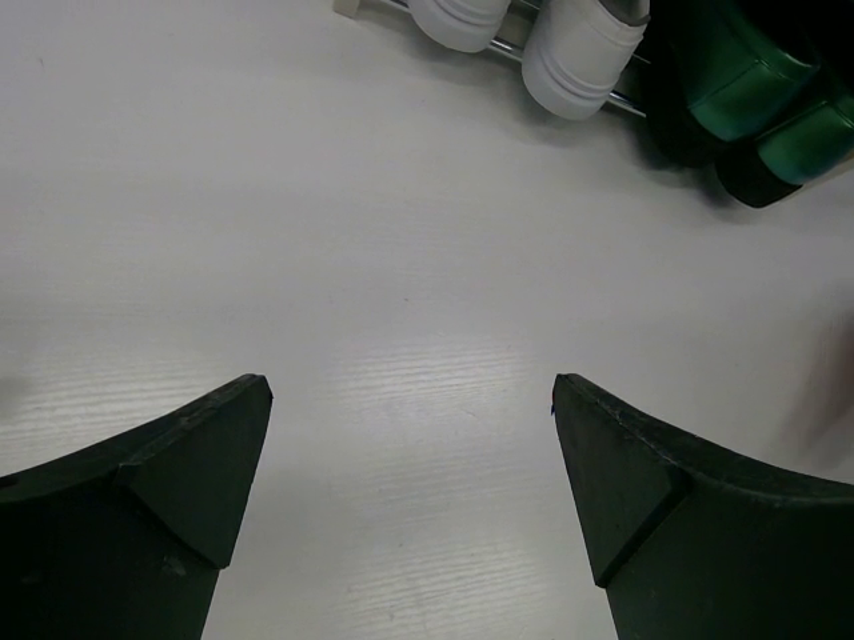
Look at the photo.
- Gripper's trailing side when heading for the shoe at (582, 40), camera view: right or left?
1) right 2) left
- 2
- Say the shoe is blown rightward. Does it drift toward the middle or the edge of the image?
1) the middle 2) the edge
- 2
